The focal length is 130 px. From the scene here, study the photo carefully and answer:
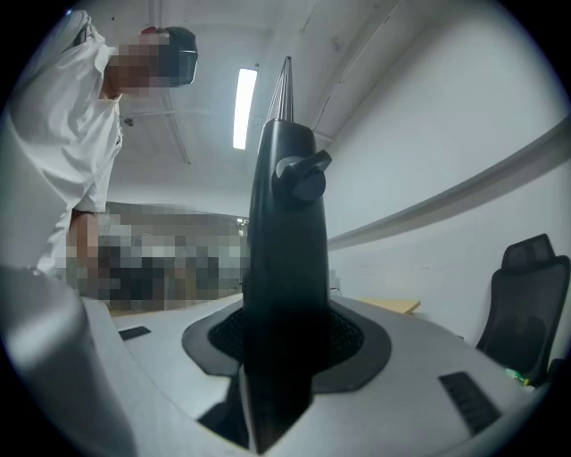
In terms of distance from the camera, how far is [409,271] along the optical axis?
992 millimetres

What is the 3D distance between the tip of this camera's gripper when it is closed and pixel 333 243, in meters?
2.20

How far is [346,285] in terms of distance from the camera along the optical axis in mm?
1778

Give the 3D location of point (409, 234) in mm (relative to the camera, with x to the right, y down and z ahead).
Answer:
(1181, 72, 1044)

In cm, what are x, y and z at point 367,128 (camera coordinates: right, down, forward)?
(103.9, -127.4, 137.3)

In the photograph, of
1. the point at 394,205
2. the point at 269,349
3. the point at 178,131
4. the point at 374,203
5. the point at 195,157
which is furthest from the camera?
the point at 195,157

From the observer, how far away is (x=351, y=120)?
1608mm

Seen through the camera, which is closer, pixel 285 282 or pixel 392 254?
pixel 285 282

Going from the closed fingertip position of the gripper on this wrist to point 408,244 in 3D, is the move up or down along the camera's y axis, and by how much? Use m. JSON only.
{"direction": "down", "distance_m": 0.114}

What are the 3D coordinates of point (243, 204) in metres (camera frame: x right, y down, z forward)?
(-1.044, -0.523, 3.088)

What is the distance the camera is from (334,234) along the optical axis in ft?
6.71

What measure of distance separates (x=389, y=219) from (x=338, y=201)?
0.86 meters

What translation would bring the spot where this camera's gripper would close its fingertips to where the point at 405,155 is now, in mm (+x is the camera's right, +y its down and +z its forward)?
(1150, -741, 855)

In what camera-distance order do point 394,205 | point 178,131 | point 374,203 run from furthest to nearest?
point 178,131, point 374,203, point 394,205

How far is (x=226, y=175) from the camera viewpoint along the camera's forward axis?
3.12 metres

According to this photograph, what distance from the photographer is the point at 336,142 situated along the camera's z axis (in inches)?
78.05

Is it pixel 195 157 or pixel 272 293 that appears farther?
pixel 195 157

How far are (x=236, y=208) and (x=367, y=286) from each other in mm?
2916

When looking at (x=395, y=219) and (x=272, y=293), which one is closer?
(x=272, y=293)

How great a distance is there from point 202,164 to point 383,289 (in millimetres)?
4383

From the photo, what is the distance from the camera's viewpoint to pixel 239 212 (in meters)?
3.02

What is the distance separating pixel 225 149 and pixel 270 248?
10.891 ft

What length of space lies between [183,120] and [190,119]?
16.0 centimetres

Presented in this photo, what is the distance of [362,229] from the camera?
5.204ft

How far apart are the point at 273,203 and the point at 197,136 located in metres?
3.33

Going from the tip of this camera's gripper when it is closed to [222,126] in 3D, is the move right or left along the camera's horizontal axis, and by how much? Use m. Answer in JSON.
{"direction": "left", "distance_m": 1.195}

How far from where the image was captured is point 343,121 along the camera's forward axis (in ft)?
5.66
